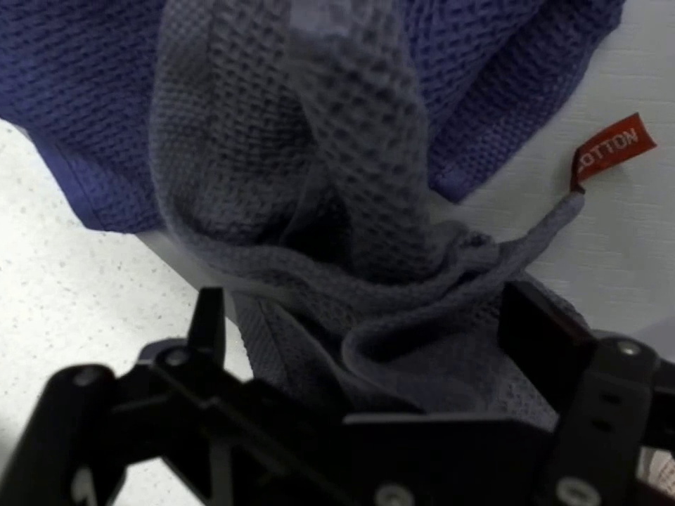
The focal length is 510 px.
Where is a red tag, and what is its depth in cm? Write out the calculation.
Position in the image: (614, 150)
Edges: (594, 135), (613, 166)
Size in pixels = sqrt((613 - 594)^2 + (166 - 135)^2) = 36 px
True size ≈ 1.3 cm
Depth = focal length * true size / size in pixels = 510 * 1.3 / 36 = 18.4 cm
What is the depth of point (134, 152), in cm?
20.1
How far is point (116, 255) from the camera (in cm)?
27.1
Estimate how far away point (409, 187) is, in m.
0.135
